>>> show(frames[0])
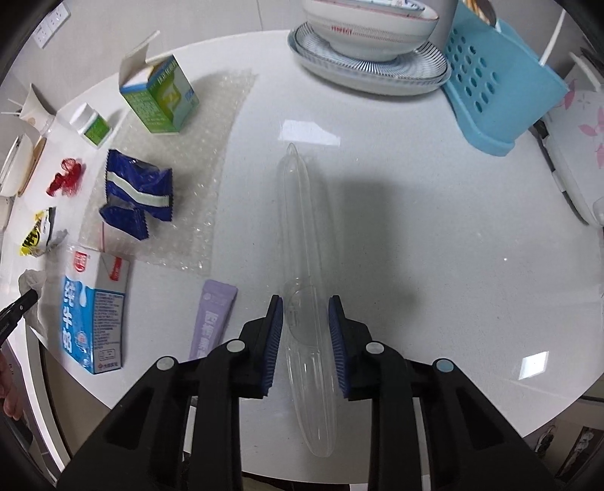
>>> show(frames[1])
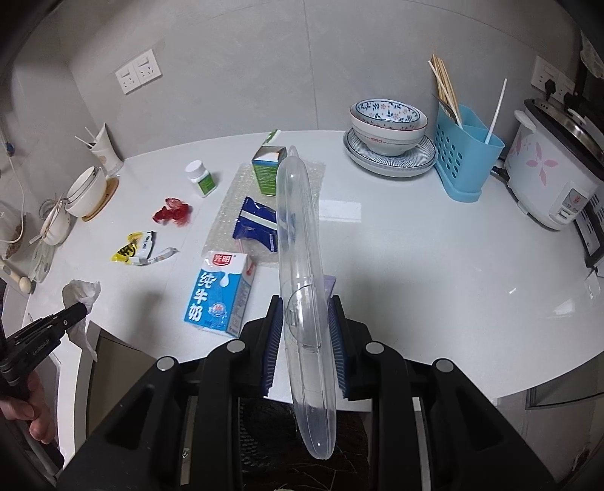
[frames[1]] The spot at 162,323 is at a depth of twenty-nine centimetres.
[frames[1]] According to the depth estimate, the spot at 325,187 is forty centimetres from the camera.
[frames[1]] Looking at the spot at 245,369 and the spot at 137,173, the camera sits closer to the spot at 245,369.
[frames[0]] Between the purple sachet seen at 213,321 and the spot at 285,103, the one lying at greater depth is the spot at 285,103.
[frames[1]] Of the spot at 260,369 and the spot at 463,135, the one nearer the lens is the spot at 260,369.
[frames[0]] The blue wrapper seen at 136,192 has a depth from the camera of fourteen centimetres.
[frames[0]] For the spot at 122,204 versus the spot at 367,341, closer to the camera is the spot at 367,341.
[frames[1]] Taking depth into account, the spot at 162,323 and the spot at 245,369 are thirty-one centimetres apart.
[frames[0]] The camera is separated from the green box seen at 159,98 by fourteen centimetres.
